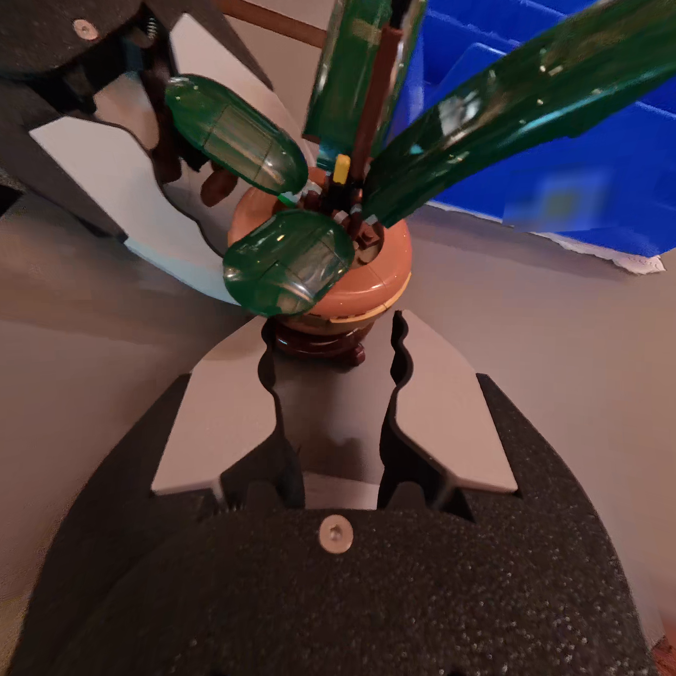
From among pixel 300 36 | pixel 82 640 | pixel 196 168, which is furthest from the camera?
pixel 300 36

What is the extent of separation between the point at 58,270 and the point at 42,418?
0.278 feet

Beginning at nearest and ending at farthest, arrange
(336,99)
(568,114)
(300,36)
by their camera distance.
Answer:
(568,114) → (336,99) → (300,36)

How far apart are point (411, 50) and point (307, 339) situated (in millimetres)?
117

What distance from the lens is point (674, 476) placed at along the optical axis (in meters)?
0.19

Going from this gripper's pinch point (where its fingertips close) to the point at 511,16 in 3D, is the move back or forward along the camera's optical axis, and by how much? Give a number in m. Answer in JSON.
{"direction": "forward", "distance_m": 0.130}

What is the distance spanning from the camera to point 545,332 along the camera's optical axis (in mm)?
219

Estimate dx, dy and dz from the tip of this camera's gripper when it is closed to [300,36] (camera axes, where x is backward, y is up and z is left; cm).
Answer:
(-17.9, 33.2, 4.1)

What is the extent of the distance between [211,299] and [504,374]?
199 millimetres

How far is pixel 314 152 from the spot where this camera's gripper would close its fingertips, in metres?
0.19

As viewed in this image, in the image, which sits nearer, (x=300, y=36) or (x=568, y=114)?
(x=568, y=114)

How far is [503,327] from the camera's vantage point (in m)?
0.21

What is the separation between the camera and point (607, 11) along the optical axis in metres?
0.06

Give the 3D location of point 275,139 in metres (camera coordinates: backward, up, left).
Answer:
(-0.098, 0.068, 0.022)

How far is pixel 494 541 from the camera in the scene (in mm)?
49

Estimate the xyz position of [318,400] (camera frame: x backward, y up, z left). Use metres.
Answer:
(-0.162, -0.036, 0.011)

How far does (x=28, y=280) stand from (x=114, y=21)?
0.13 metres

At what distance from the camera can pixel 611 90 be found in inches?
2.30

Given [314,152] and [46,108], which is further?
[314,152]

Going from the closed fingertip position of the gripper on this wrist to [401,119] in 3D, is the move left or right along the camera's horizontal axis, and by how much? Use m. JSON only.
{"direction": "right", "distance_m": 0.049}

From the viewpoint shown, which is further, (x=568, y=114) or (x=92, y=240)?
(x=92, y=240)

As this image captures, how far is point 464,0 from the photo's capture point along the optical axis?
0.27 m

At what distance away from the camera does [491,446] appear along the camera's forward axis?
68 mm

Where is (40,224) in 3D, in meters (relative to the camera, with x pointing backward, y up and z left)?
(-0.171, 0.068, 0.179)

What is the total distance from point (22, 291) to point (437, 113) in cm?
21.5

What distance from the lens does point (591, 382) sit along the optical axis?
0.679ft

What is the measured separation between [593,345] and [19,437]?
0.36 meters
